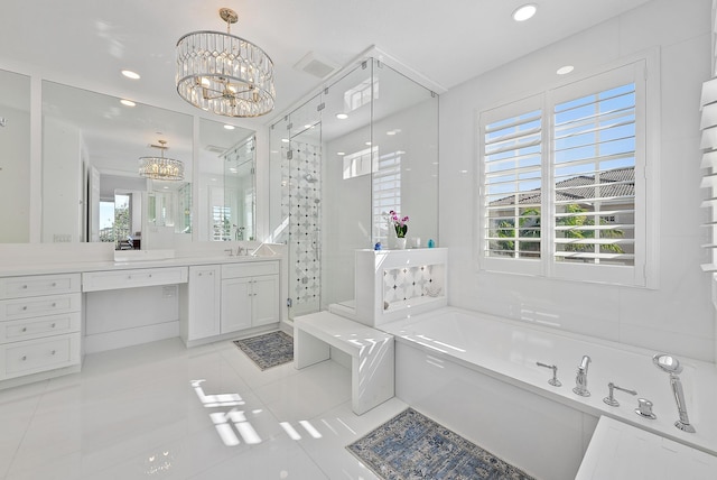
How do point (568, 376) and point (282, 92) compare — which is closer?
point (568, 376)

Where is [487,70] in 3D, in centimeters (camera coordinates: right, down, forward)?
(118, -155, 262)

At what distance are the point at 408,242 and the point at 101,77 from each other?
11.0ft

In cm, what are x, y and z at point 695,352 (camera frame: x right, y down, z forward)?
(200, 67, 170)

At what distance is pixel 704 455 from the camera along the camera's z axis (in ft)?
3.34

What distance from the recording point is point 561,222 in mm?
2188

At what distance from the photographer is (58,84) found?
268cm

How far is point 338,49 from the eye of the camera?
2.38m

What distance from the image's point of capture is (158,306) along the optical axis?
3.28 m

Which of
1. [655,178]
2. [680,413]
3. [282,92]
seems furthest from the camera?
[282,92]

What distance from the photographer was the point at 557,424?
4.55 ft

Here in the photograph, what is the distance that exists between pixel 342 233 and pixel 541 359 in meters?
1.97

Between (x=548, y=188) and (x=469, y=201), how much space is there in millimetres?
657

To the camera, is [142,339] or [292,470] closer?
[292,470]

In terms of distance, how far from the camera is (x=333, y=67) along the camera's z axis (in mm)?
2615

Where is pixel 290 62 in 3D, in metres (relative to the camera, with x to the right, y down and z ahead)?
(-0.60, -1.58, 2.56)

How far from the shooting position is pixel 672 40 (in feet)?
5.77

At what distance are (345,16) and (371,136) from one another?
0.89 metres

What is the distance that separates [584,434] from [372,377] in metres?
1.18

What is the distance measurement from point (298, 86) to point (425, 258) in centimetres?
219

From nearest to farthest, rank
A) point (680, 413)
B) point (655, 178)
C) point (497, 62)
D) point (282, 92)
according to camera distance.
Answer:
1. point (680, 413)
2. point (655, 178)
3. point (497, 62)
4. point (282, 92)

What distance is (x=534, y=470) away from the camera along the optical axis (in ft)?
4.78

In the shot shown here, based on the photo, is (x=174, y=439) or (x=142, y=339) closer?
(x=174, y=439)
